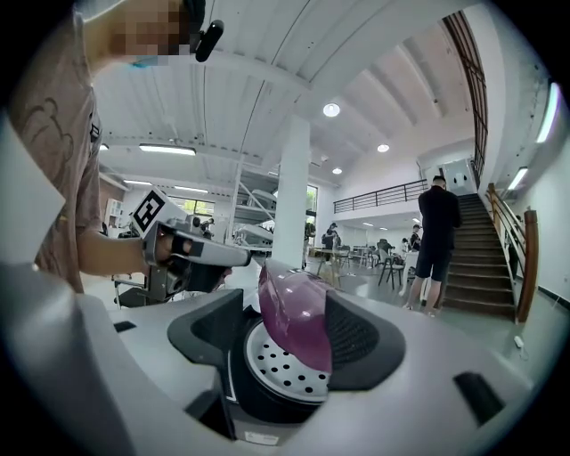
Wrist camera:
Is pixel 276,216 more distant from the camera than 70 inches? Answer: Nope
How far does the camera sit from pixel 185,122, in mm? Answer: 1647 millimeters
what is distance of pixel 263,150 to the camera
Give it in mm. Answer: 2610 millimeters
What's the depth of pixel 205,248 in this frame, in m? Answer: 0.151 meters
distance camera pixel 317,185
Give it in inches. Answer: 314.7 inches
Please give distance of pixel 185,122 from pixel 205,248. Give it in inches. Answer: 111.4 inches
